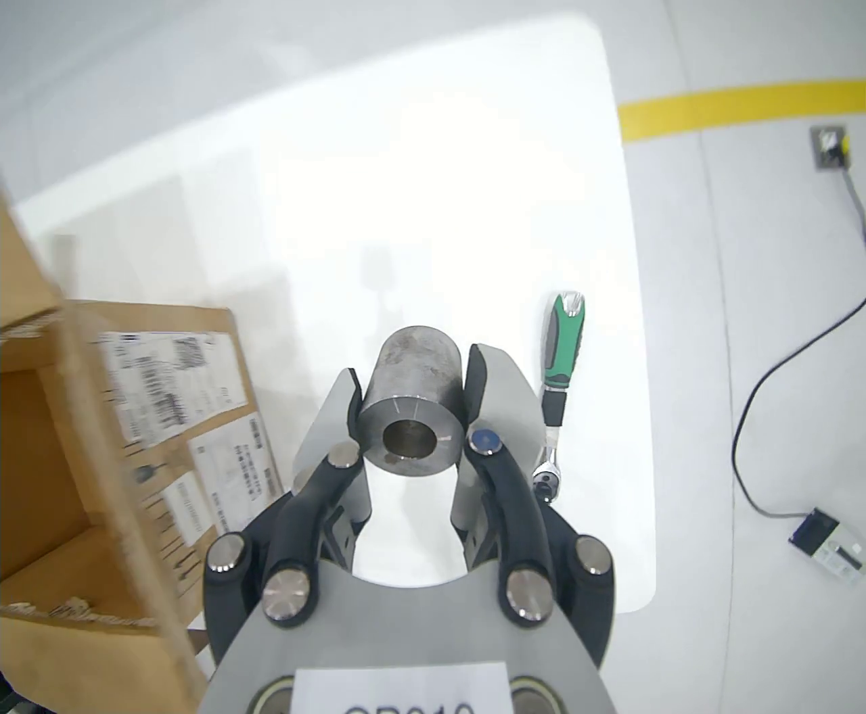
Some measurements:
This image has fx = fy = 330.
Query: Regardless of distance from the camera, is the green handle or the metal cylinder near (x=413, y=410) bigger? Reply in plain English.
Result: Comparing the real dimensions of the green handle and the metal cylinder near (x=413, y=410), the bigger is the green handle.
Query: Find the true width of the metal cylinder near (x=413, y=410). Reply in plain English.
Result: The metal cylinder near (x=413, y=410) is roughly 1.2 in across.
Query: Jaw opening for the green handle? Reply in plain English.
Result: The green handle has a width of 1.1 in.
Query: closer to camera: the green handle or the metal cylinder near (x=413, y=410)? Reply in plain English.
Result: In this photo, of the green handle and the metal cylinder near (x=413, y=410), the one closer to the camera is the metal cylinder.
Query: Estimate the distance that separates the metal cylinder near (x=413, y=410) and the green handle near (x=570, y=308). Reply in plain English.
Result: The distance of the metal cylinder near (x=413, y=410) from the green handle near (x=570, y=308) is about 9.1 in.
